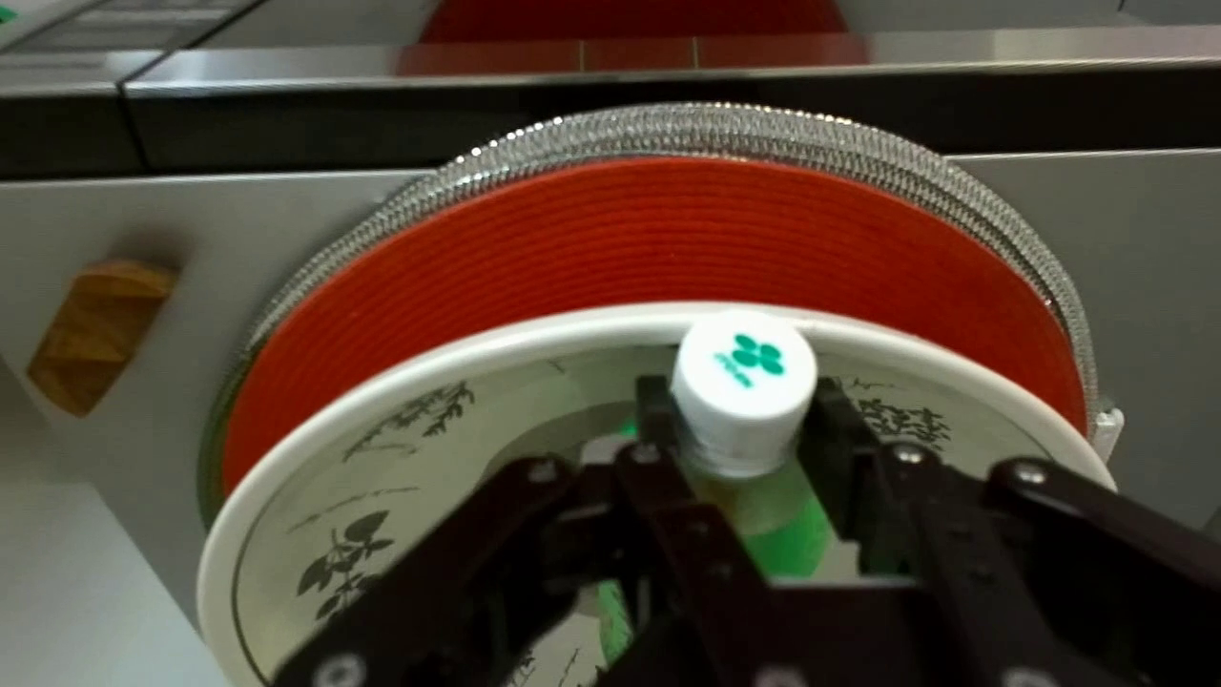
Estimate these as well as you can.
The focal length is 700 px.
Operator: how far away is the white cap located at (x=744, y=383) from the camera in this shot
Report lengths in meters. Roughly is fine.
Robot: About 0.15 m
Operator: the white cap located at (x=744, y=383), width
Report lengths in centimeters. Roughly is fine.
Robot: About 3 cm
